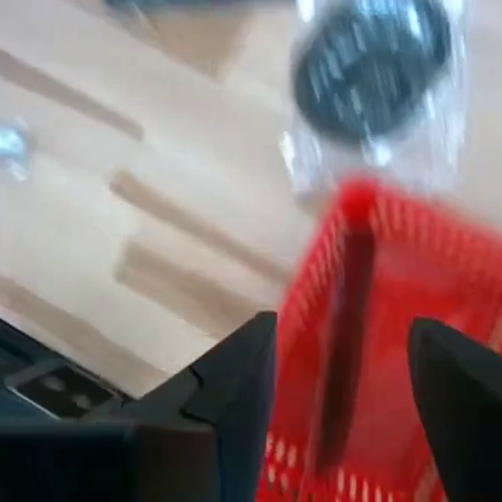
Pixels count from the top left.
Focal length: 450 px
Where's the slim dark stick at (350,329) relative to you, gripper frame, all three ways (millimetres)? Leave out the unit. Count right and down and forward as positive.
(17, 72, 124)
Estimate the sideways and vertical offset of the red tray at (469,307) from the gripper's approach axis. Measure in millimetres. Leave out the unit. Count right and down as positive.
(81, 58)
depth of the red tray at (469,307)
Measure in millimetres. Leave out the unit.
245
